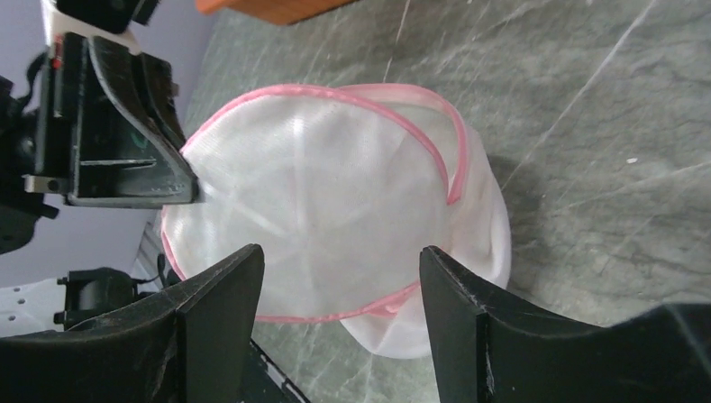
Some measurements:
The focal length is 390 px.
So how far away from us is the surface at (393,146) in this picture? Round it.
Depth: 0.19 metres.
Who's closer to the camera, the surface at (396,123) or the surface at (578,87)?
The surface at (396,123), it seems.
What's the camera depth reading for the surface at (352,234)? Round it.
Close to 0.20 metres.
Please report the distance between the lens and the surface at (698,176). Round it.
Roughly 0.19 metres.
How far do you reckon the surface at (352,234) is from the surface at (665,129)? Round it.
It's about 0.17 metres.
How far off is the surface at (665,129) from whoever took this picture? Round it.
Approximately 0.20 metres.
